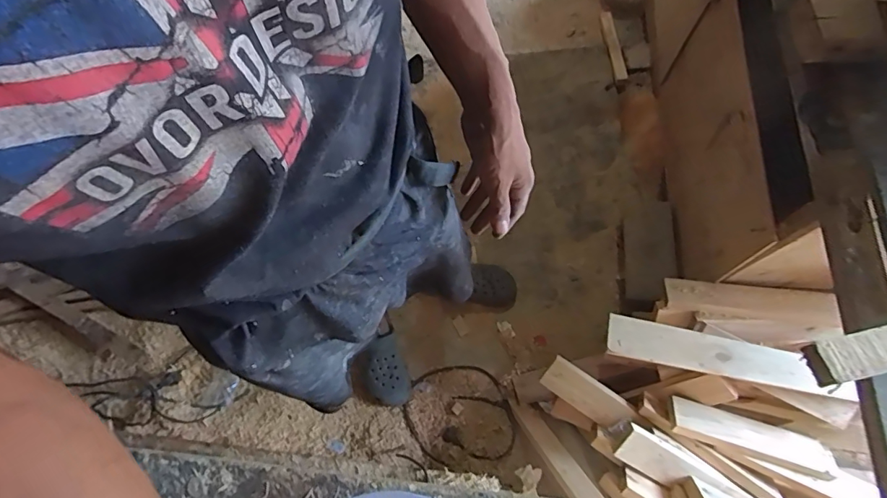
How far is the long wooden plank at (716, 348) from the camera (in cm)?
94.7
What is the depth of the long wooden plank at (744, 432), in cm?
98.1
